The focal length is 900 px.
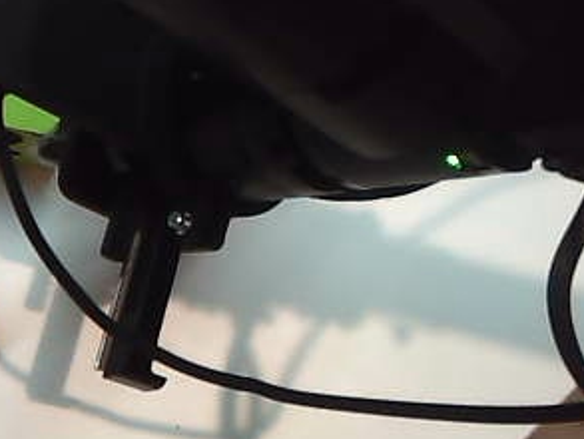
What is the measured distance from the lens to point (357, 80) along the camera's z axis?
17.8 cm

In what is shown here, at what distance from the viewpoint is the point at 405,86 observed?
181 millimetres

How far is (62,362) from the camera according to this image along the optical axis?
37.7 cm

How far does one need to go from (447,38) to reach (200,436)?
9.99 inches

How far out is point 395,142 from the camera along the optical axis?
0.20 metres

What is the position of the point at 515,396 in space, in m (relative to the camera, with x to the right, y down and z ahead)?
(0.099, 0.079, 0.422)

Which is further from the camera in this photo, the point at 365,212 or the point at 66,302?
the point at 365,212

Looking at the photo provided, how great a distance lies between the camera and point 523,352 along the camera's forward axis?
0.43 meters

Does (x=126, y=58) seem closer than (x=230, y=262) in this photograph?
Yes

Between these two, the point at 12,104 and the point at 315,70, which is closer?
the point at 315,70

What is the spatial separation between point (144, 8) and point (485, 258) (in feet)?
0.97

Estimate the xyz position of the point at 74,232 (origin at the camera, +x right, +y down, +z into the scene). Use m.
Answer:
(-0.096, 0.006, 0.391)

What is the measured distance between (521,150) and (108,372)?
0.13 metres

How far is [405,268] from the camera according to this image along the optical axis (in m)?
0.42

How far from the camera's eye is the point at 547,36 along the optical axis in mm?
175

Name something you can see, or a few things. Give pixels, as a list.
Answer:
- green block (24, 118)

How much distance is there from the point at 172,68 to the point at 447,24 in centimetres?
10.8

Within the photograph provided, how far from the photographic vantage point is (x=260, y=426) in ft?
1.28
